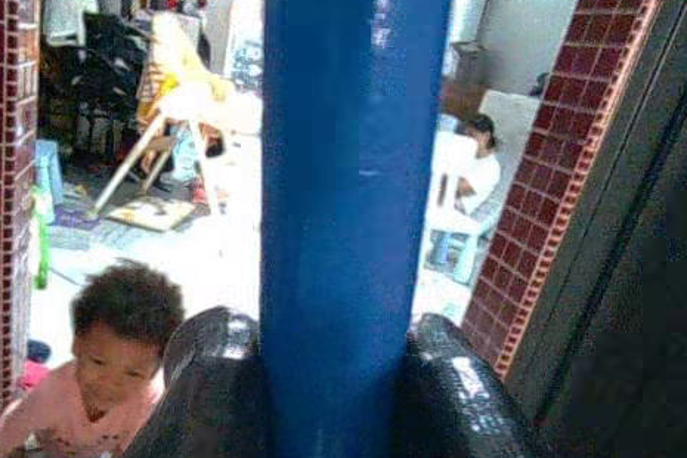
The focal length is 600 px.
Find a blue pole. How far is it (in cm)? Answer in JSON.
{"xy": [355, 21], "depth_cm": 6.0}
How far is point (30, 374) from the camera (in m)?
1.277
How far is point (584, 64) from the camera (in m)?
0.947
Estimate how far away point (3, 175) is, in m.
0.763
